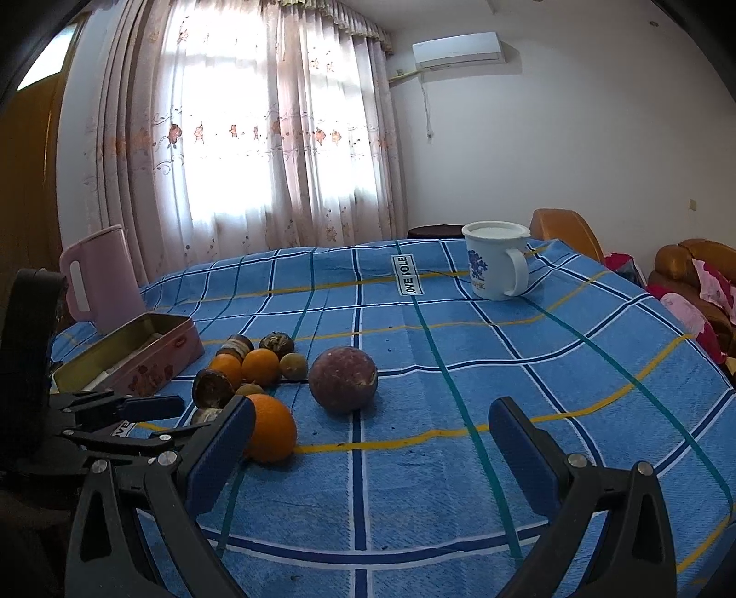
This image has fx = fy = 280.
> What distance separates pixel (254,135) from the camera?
118.4 centimetres
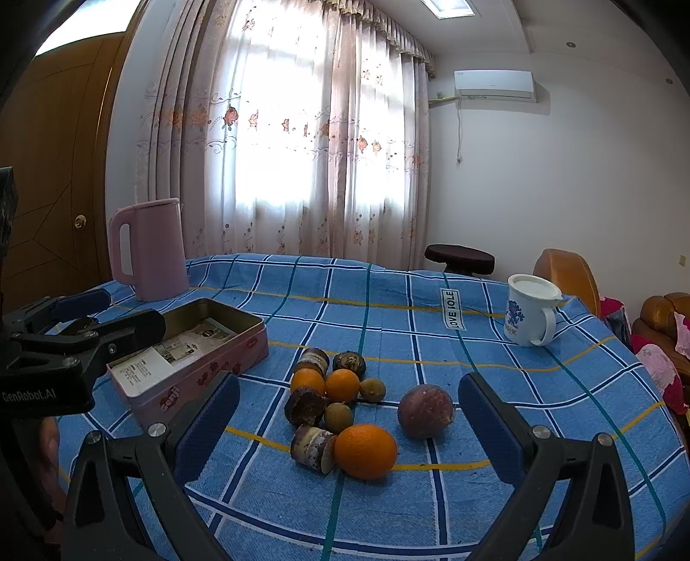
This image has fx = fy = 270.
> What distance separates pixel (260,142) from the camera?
112.8 centimetres
